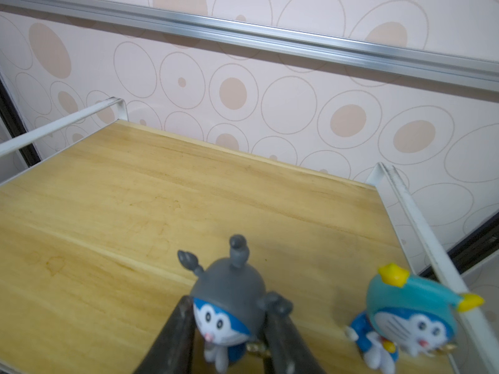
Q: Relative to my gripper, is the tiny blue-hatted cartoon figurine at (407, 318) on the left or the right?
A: Right
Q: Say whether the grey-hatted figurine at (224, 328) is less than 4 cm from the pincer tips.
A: Yes
